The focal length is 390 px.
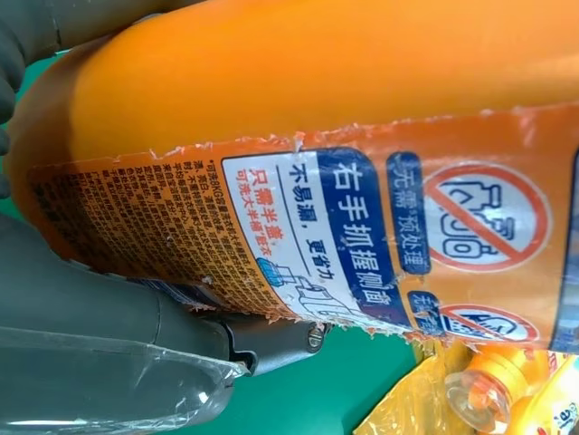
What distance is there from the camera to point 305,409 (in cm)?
31.4

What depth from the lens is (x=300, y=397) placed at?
1.019 ft

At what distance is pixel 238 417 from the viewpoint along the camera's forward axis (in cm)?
28.0

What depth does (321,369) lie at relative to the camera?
319 mm

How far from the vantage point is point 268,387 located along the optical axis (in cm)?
29.3

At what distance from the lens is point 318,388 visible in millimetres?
320

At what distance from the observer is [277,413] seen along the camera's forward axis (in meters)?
0.30
